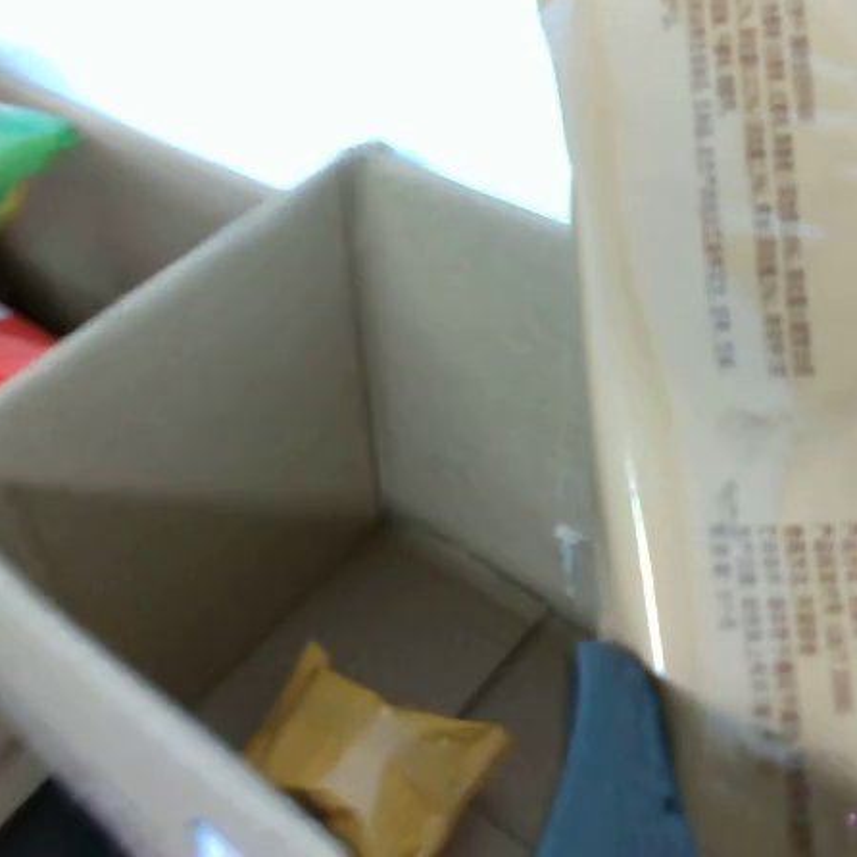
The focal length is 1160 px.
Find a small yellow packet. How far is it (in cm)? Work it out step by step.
Pixel: (375, 767)
Endpoints: (277, 700), (462, 811)
Span in pixels = √((462 - 277)² + (811 - 700)²) = 216 px
Real span ≈ 8.0 cm
Depth = focal length × real span / span in pixels = 1160 × 8.0 / 216 = 43.0 cm
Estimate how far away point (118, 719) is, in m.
0.242
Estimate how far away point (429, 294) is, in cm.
39.8
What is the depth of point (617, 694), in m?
0.102
